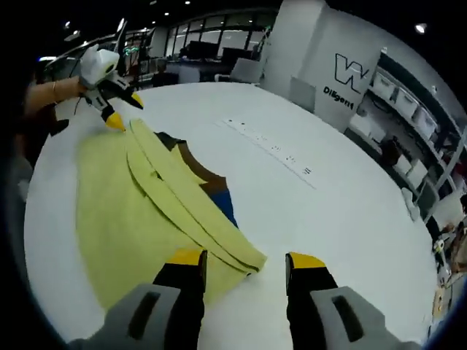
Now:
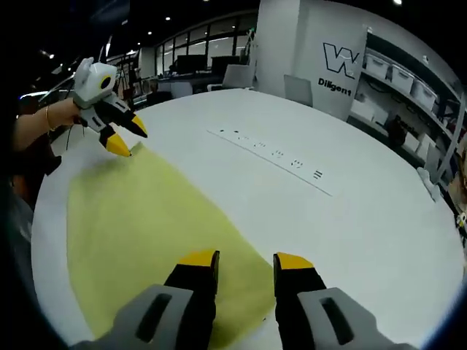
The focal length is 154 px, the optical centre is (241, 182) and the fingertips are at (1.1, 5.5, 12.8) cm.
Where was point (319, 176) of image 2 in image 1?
[308, 173]
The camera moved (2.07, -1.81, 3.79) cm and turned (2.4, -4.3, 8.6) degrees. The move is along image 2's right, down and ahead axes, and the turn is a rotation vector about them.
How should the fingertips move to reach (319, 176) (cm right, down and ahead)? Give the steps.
Same point in image 1: (308, 173)
Lens distortion: small
Corrected for the turn = (308, 173) rotated by (-2.4, 4.3, -8.6) degrees = (320, 168)
Parallax in y = 168 − 176 = -8 px, too small to triangulate
Estimated depth ≈ 24.7 cm
Right of the camera ≈ 13.7 cm
Down from the camera ≈ -1.0 cm
From the fingertips = (right, down, depth) − fingertips = (13.7, -1.0, 24.7) − (1.1, 5.5, 12.8) = (12.6, -6.5, 11.9) cm
Between the fingers? no
